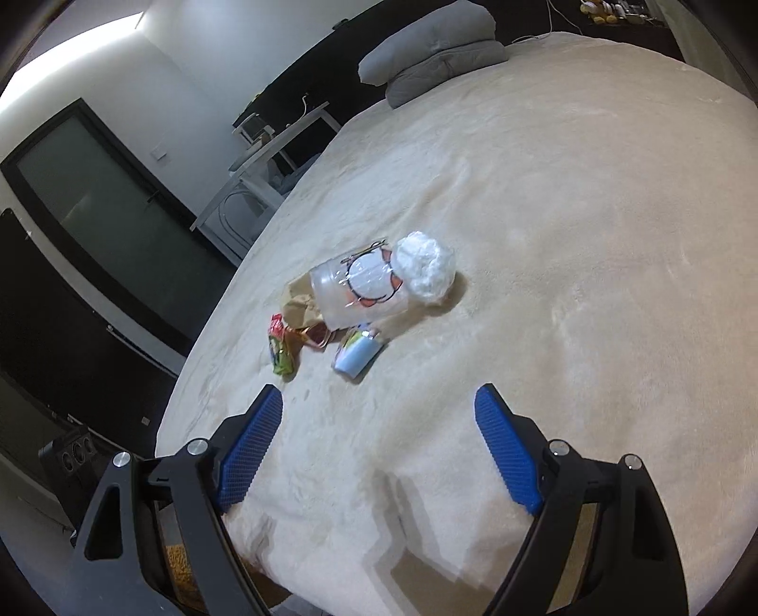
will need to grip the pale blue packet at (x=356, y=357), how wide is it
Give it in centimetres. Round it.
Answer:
3 cm
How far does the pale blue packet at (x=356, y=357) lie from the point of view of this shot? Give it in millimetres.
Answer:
244 mm
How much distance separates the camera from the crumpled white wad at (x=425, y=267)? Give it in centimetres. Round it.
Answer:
23 cm
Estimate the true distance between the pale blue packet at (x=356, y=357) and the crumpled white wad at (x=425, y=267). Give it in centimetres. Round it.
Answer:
9 cm
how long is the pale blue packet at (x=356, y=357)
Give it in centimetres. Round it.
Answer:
4 cm
